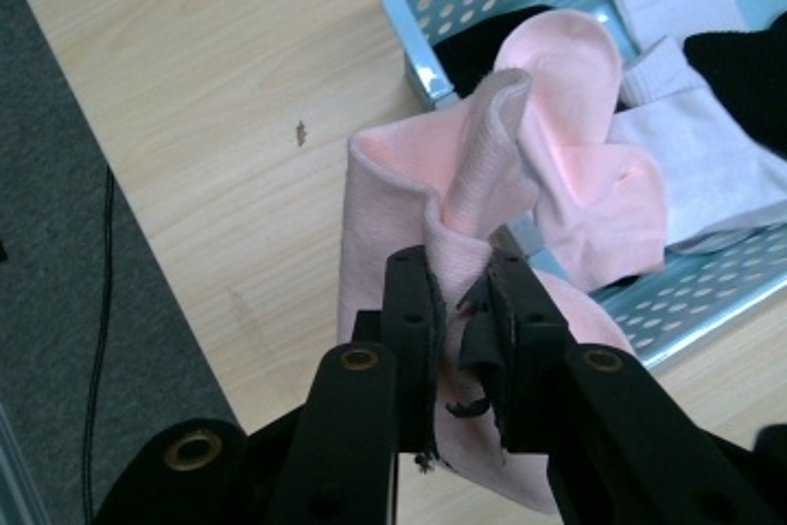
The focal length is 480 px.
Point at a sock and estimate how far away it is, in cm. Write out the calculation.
Position in the image: (733, 189)
Edges: (621, 90), (753, 227)
Apparent span = √((753 − 621)² + (227 − 90)²) = 190 px
True span ≈ 10.6 cm
Distance = focal length × true span / apparent span = 480 × 10.6 / 190 = 26.8 cm
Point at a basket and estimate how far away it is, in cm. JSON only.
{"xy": [678, 300], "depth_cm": 24.0}
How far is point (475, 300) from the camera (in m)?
0.102
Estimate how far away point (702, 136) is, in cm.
25.6
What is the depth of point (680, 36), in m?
0.293
